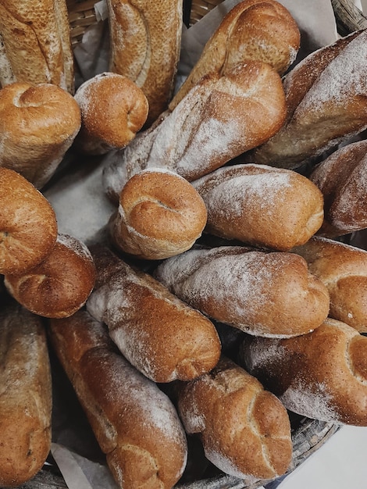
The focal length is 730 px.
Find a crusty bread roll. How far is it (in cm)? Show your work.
Pixel: (205, 127)
Opposite edges: (104, 183), (282, 85)
Apparent size = sqrt((282 - 104)^2 + (183 - 85)^2) = 203 px
Real size: about 18.0 cm
Distance from the camera = focal length * real size / apparent size = 730 * 18.0 / 203 = 64.7 cm
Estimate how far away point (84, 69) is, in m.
0.771
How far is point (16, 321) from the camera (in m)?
0.670
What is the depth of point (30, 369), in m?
0.620
